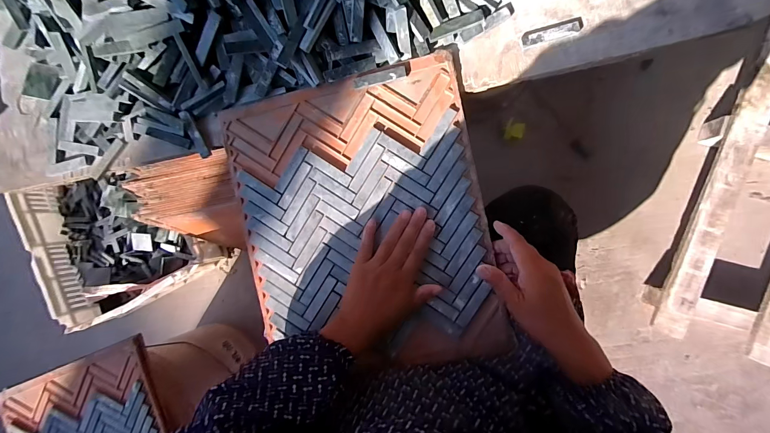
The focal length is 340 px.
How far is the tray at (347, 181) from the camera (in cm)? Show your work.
Opposite edges: (348, 77), (410, 364)
Actual size ~ 35.8 cm
Apparent size = sqrt((410 - 348)**2 + (364 - 77)**2) = 294 px
Distance = focal length * actual size / apparent size = 340 * 35.8 / 294 = 41.4 cm
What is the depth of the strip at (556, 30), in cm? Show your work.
Opposite edges: (521, 41), (583, 23)
Actual size ~ 7.2 cm
Apparent size = sqrt((583 - 521)**2 + (41 - 23)**2) = 65 px
Distance = focal length * actual size / apparent size = 340 * 7.2 / 65 = 37.7 cm
